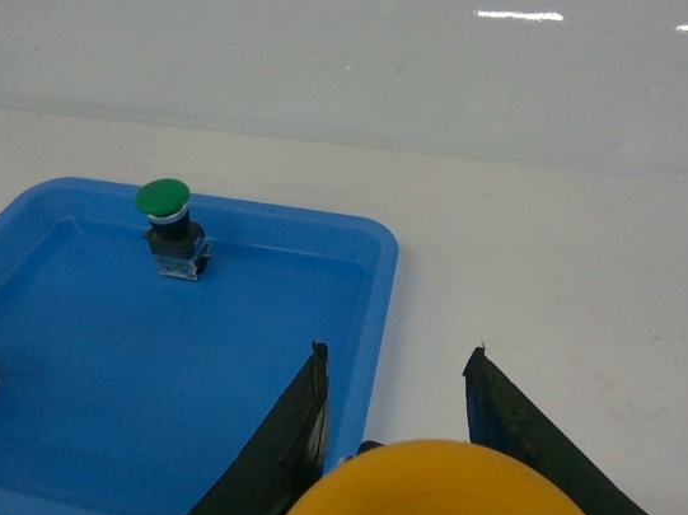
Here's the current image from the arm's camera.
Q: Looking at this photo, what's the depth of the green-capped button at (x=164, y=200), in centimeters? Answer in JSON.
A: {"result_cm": 35.5}
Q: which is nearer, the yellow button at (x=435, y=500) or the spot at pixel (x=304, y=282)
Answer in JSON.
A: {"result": "yellow button at (x=435, y=500)"}
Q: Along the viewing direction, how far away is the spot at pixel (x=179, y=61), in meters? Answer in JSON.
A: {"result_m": 0.558}
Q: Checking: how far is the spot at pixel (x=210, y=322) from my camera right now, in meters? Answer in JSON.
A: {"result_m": 0.372}
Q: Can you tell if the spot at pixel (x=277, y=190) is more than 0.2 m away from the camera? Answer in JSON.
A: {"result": true}
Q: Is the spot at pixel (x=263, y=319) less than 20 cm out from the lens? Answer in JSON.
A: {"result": false}
